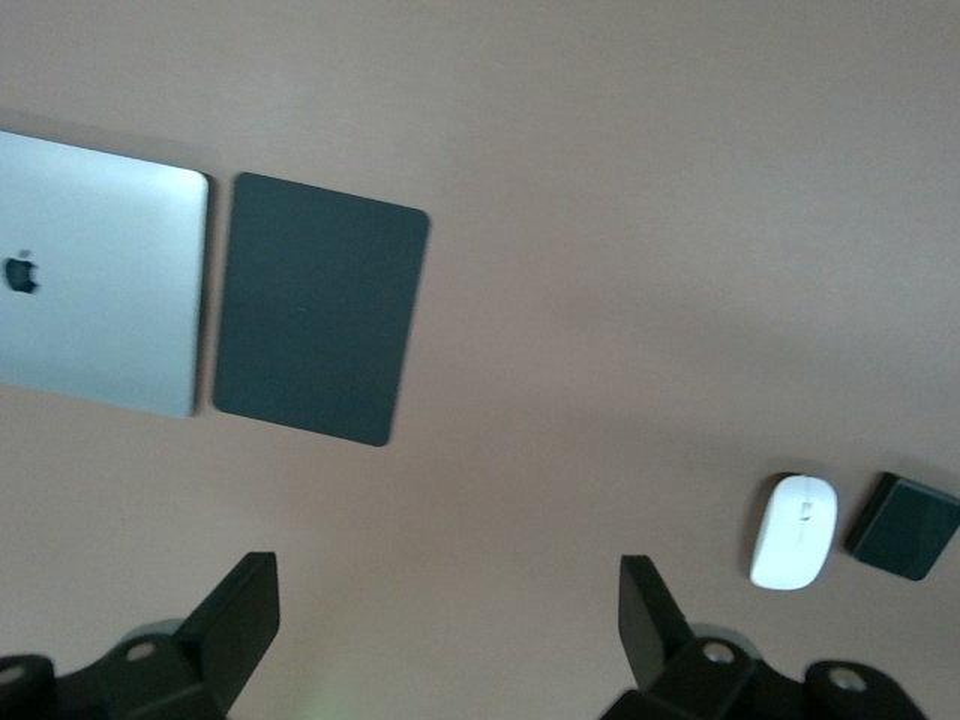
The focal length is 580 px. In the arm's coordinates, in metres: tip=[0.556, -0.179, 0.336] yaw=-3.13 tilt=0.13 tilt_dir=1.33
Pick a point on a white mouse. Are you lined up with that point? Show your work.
White mouse: at (795, 540)
Going straight down, the gripper lands at: (485, 353)
Error right in the image ≈ 0.265 m
Error up in the image ≈ -0.166 m
Image right, in the arm's axes = (cos(yaw), sin(yaw)) = (cos(-3.13), sin(-3.13)) = (-1.000, -0.012)
Image up, in the arm's axes = (-sin(yaw), cos(yaw)) = (0.012, -1.000)
Move = error right × image right + error up × image up = 0.265 × (-1.000, -0.012) + (-0.166) × (0.012, -1.000) = (-0.267, 0.163) m
Target = tip + move = (0.556, -0.179) + (-0.267, 0.163) = (0.289, -0.016) m
Length of the move = √((-0.267)² + 0.163²) = 0.313 m
Lined up (within 0.02 m)? 0.313 ≥ 0.02, so no
